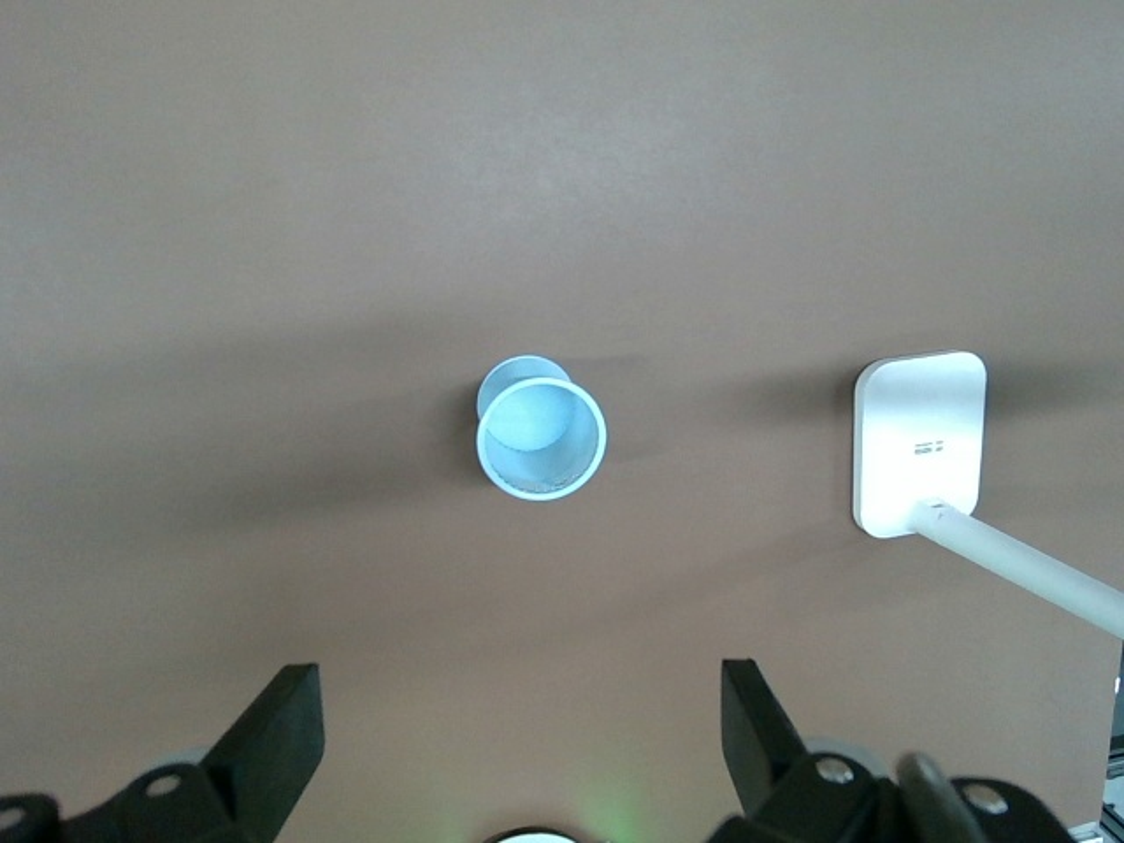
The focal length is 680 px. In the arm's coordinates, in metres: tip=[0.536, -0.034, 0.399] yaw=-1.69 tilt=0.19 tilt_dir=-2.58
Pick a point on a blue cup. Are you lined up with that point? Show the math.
Blue cup: pixel (540, 432)
Going straight down, the gripper lands at: (487, 370)
Error right in the image: about 0.041 m
Error up in the image: about -0.051 m
Image right, in the arm's axes = (cos(yaw), sin(yaw)) = (cos(-1.69), sin(-1.69)) = (-0.119, -0.993)
Image up, in the arm's axes = (-sin(yaw), cos(yaw)) = (0.993, -0.119)
Move = error right * image right + error up * image up = 0.041 * (-0.119, -0.993) + (-0.051) * (0.993, -0.119) = (-0.056, -0.035) m
Target = tip + move = (0.536, -0.034) + (-0.056, -0.035) = (0.480, -0.069) m
Distance to move = sqrt((-0.056)^2 + (-0.035)^2) = 0.066 m
Lined up (within 0.02 m)? 0.066 >= 0.02, so no
